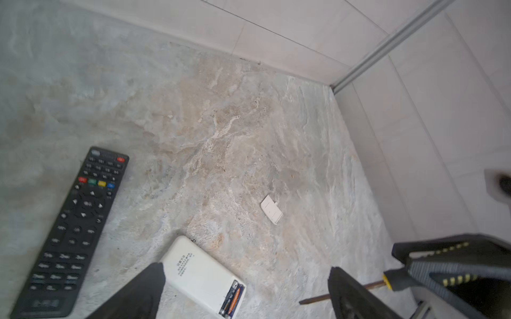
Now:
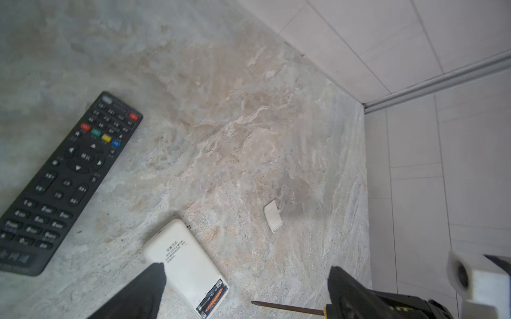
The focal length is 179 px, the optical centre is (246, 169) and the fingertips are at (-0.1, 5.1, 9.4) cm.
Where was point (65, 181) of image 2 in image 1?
[75, 228]
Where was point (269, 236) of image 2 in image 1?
[272, 229]
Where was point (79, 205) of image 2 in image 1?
[91, 246]
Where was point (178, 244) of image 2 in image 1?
[186, 257]
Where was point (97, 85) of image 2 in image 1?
[85, 144]
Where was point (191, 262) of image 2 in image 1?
[203, 271]
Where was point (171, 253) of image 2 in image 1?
[182, 267]
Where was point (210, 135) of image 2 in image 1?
[192, 155]
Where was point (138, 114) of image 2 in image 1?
[124, 157]
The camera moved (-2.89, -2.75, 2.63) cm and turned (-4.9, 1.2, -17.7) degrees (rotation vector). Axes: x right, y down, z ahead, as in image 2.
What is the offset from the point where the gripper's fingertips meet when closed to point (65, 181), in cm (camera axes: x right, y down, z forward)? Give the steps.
Match in image 1: (75, 228)
Lens distortion: small, but non-square pixels can throw off triangulation
Depth by eye ≈ 17.3 cm
Right of the camera ≈ -17.6 cm
Down from the camera ≈ 1.0 cm
From the fingertips = (right, down, depth) − fingertips = (-17.6, 1.0, 17.3) − (-0.1, 5.1, 9.4) = (-17.5, -4.1, 7.9) cm
Between the fingers? no
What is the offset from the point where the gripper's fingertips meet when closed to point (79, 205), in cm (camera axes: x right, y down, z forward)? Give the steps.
Match in image 1: (91, 246)
Lens distortion: small, but non-square pixels can throw off triangulation
Depth by eye ≈ 17.9 cm
Right of the camera ≈ -16.7 cm
Down from the camera ≈ 3.4 cm
From the fingertips = (right, down, depth) − fingertips = (-16.7, 3.4, 17.9) − (-0.1, 5.1, 9.4) = (-16.6, -1.7, 8.5) cm
Between the fingers? no
